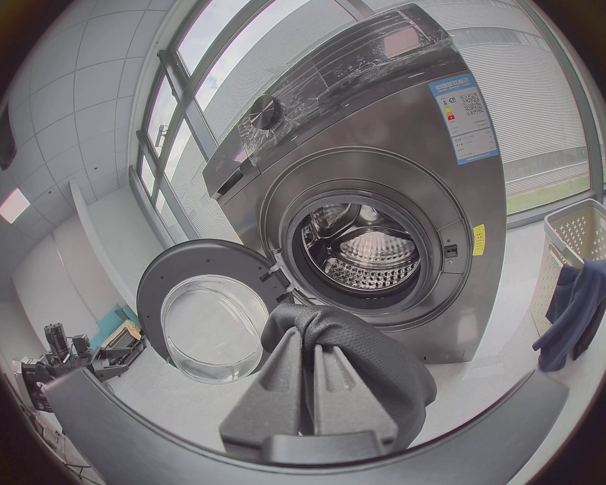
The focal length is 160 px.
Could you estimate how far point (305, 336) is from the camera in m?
0.078

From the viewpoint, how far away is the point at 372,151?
0.205m

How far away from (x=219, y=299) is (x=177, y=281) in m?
0.116

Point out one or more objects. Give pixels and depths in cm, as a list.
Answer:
- garment (366,348): 6.9 cm
- machine (379,190): 23.6 cm

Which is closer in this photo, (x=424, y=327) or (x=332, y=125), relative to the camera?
(x=332, y=125)

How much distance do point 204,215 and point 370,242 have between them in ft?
6.714

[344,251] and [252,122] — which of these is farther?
[344,251]

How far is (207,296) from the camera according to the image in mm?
357

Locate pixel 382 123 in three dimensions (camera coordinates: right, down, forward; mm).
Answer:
(104, -157, 175)

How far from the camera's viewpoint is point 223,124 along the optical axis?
1141 millimetres

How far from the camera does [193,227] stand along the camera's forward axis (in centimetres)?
231.8

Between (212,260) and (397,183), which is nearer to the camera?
(397,183)

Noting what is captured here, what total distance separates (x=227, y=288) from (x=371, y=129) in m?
0.428

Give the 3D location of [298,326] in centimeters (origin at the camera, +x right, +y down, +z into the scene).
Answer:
(-0.3, 4.7, 8.4)

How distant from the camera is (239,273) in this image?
1.277ft

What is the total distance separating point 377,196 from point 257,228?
0.294 metres

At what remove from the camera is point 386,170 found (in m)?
0.214

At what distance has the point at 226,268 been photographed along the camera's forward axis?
0.378 m
